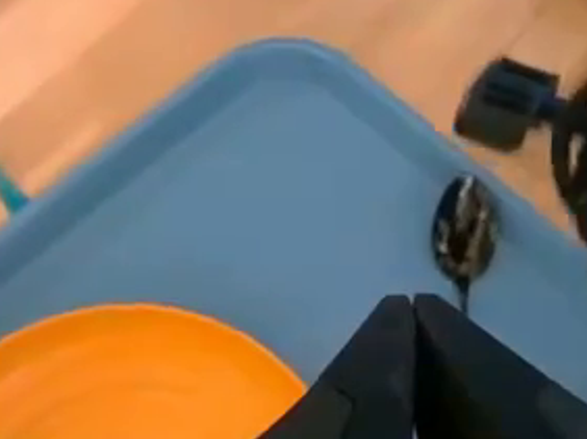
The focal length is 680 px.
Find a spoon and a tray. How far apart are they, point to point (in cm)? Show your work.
Spoon: pixel (467, 213), depth ≈ 43.0 cm
Tray: pixel (244, 215), depth ≈ 44.2 cm
Gap across the image ≈ 14.4 cm
Depth gap = 44.2 - 43.0 = 1.2 cm
Straight-line distance = sqrt(gap across the image^2 + depth gap^2) = sqrt(14.4^2 + 1.2^2) = 14.4 cm
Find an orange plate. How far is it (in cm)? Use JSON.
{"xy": [123, 379], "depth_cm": 38.1}
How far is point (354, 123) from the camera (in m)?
0.477
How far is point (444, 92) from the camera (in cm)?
49.5
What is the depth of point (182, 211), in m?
0.440
